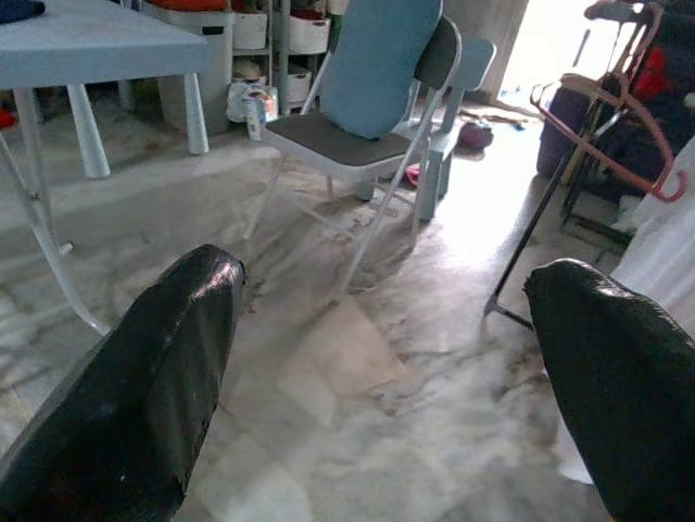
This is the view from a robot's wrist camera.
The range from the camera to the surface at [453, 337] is 123 cm.
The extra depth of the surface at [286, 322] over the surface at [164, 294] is 112 cm.
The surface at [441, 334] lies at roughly 123 cm from the camera.
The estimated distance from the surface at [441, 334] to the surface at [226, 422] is 61 cm.
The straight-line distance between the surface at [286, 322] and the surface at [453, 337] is 46 cm.
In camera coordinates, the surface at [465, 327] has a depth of 127 cm.
